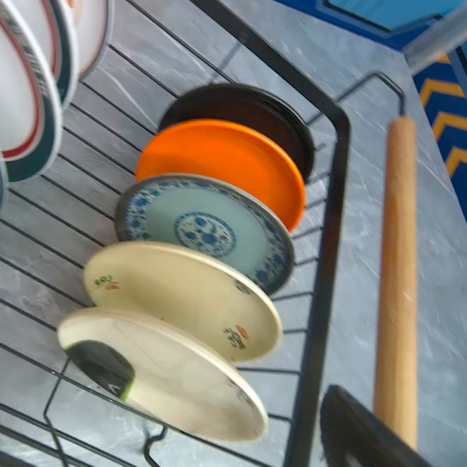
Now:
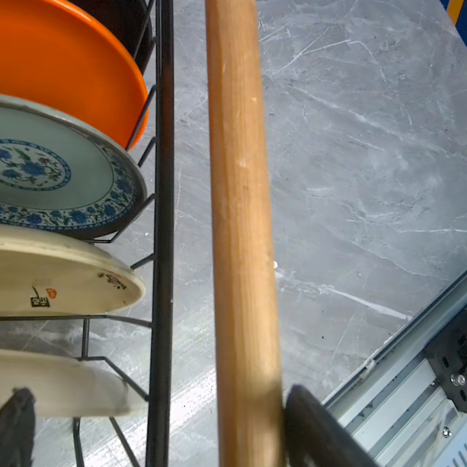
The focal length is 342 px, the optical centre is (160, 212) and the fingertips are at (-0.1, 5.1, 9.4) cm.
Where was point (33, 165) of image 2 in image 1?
[212, 236]
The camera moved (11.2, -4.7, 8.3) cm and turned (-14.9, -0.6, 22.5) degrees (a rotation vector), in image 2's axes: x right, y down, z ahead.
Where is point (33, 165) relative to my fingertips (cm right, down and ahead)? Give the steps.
In image 1: (212, 236)
Lens distortion: small
Without the rotation = (212, 236) rotated by (14.9, 0.6, -22.5) degrees = (205, 125)
Parallax in x = 205 − 33 = 172 px
Pixels from centre = 205 − 160 = 45 px
Depth = (focal length × move right − pixels from centre × move ahead) ÷ parallax = (342 × 11.2 − 45 × 8.3) ÷ 172 = (3830.4 − 373.5) ÷ 172 = 3456.9 ÷ 172 = 20.1 cm
Right of the camera ≈ -7.5 cm
Down from the camera ≈ -2.6 cm
From the fingertips = (right, down, depth) − fingertips = (-7.5, -2.6, 20.1) − (-0.1, 5.1, 9.4) = (-7.4, -7.7, 10.7) cm
Is that point where the fingertips would close? no
